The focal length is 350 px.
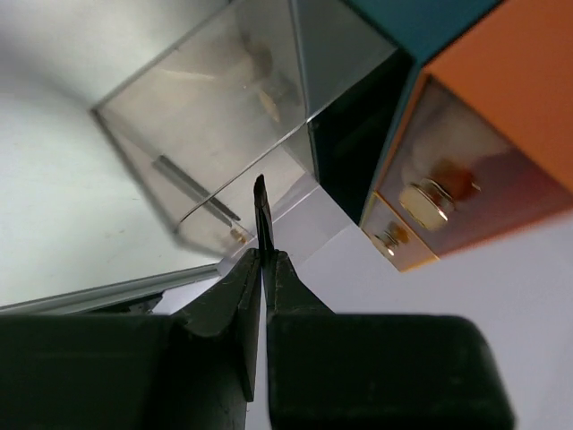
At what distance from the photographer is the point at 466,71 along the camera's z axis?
12.2 cm

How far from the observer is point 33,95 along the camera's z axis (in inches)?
8.29

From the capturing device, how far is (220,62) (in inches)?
11.59

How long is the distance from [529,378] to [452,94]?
643 millimetres

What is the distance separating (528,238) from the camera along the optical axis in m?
0.578

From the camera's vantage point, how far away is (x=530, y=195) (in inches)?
5.01

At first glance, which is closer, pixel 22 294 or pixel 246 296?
pixel 246 296

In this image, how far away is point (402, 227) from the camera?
0.288 m

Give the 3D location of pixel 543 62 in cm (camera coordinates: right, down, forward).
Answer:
(8.9, -5.3, 11.7)

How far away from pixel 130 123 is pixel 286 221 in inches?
18.76

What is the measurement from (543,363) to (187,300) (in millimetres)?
674

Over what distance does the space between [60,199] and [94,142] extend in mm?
62

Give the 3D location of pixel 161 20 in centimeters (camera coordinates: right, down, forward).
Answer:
(-7.8, -13.0, 22.9)

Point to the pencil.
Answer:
(261, 210)

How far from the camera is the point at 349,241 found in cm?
68.6

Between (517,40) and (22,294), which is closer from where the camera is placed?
(517,40)

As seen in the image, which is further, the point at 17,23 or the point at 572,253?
the point at 572,253

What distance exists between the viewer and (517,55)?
0.119m
